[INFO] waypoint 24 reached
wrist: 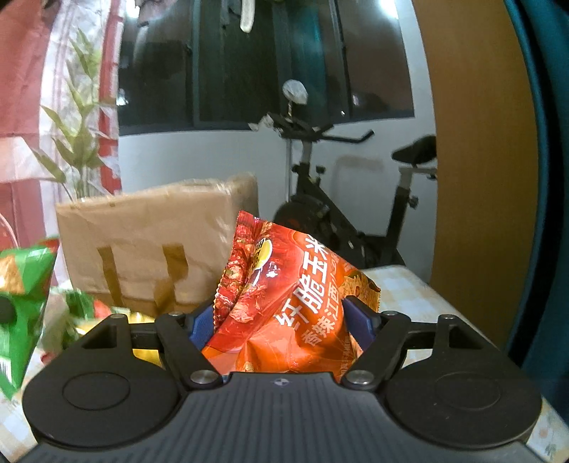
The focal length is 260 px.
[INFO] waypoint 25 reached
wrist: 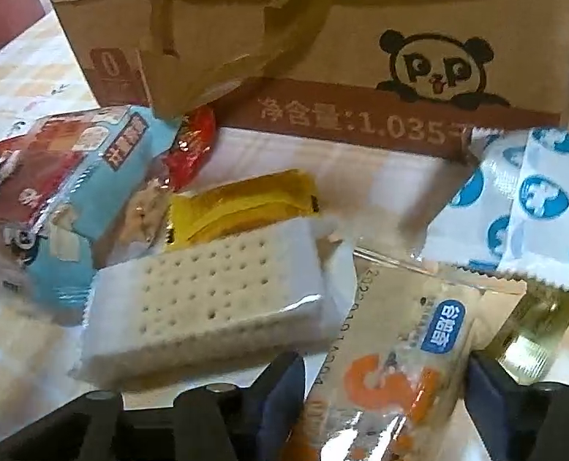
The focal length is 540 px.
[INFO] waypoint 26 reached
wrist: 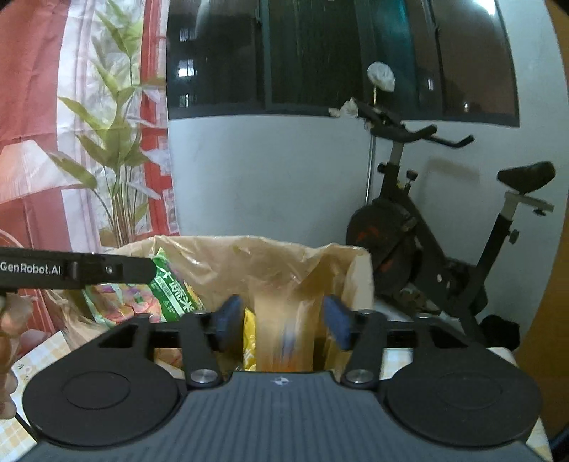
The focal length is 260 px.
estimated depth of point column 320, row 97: 142.1 cm.
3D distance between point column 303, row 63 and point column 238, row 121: 63.5 cm.
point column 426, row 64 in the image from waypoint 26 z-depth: 114.9 cm.
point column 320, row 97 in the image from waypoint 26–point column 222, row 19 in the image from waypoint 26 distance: 75.9 cm.
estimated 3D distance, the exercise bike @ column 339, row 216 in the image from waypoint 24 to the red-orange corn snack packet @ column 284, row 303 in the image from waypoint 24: 123.0 cm.
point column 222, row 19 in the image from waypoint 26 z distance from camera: 105.7 cm.
